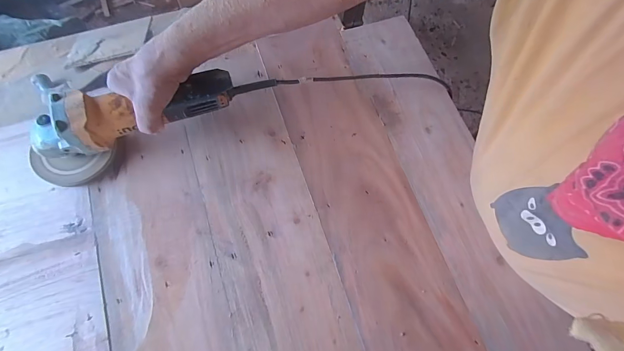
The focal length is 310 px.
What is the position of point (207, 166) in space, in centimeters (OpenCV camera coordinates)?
(-16.1, -1.4, 47.2)

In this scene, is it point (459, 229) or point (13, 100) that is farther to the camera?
point (13, 100)

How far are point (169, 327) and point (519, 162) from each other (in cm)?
44.9

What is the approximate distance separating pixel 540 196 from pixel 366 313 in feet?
0.86

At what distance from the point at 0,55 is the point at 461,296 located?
0.96 m

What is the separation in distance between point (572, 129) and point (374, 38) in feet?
1.40

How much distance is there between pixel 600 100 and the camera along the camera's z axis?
18.3cm

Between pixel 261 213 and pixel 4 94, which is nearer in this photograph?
pixel 261 213

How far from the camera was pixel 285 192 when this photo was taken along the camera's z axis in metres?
0.46

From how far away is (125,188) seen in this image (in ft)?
1.49

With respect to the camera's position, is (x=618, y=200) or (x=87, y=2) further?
(x=87, y=2)

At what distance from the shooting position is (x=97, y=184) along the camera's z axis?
1.481 ft

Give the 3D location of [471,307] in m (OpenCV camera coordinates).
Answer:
(0.224, 0.184, 0.427)

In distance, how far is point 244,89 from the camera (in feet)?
1.54

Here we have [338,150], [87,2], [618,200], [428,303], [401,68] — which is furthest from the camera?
[87,2]

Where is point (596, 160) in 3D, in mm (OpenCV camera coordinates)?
(152, -8, 163)

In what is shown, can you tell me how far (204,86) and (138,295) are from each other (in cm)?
29.8

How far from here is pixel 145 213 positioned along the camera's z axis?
44.3cm

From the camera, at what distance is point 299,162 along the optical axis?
48.0cm

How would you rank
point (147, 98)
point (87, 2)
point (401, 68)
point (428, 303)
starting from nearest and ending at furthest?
point (147, 98) → point (428, 303) → point (401, 68) → point (87, 2)

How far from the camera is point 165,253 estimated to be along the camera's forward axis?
0.43m

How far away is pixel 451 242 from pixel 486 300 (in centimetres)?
9.0

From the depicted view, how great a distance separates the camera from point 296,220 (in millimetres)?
452
